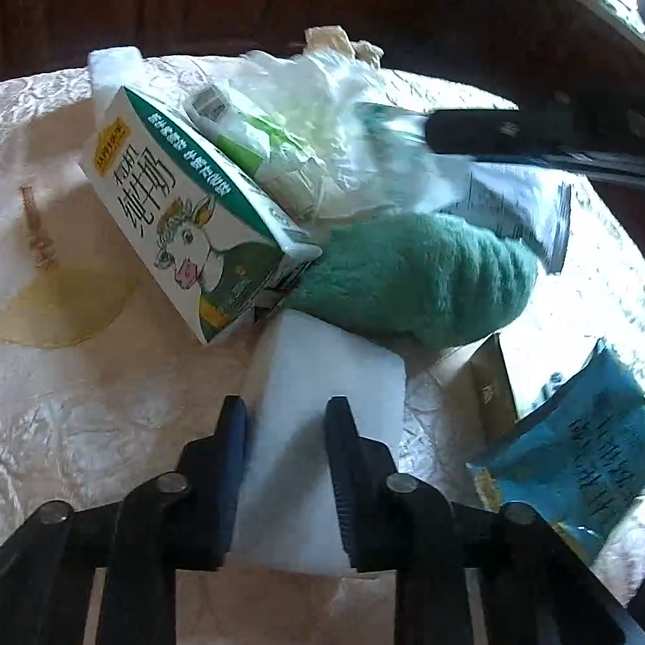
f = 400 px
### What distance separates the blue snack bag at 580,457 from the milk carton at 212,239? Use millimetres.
160

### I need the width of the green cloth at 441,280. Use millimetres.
49

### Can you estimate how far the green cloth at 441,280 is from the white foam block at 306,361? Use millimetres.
63

